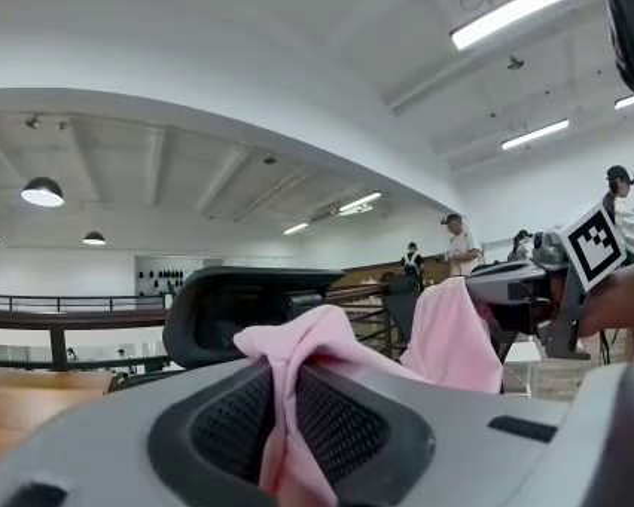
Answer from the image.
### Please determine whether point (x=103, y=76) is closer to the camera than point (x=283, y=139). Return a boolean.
True

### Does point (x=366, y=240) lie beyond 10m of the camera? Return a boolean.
False

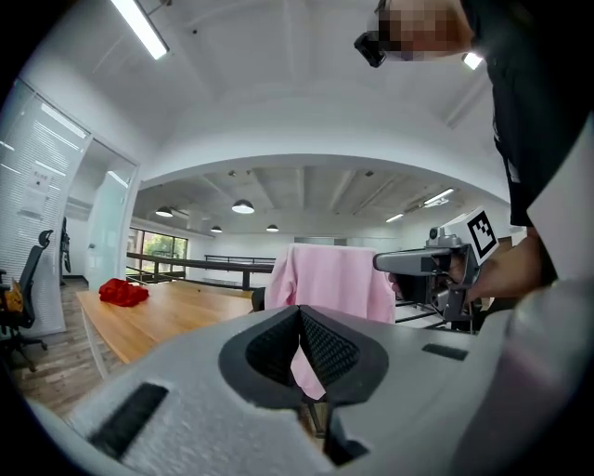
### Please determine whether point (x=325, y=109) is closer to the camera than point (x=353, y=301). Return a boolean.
False

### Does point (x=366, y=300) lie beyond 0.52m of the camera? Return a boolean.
False

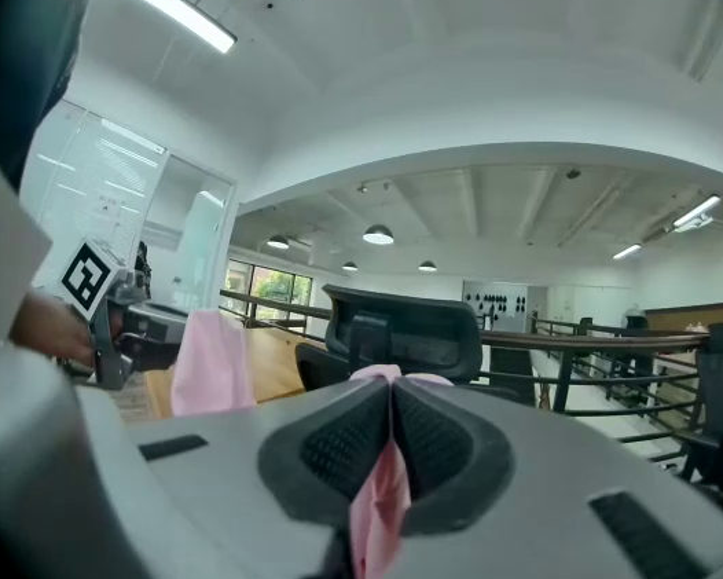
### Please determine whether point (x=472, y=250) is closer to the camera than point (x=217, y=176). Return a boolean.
False

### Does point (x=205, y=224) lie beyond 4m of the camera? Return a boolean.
False

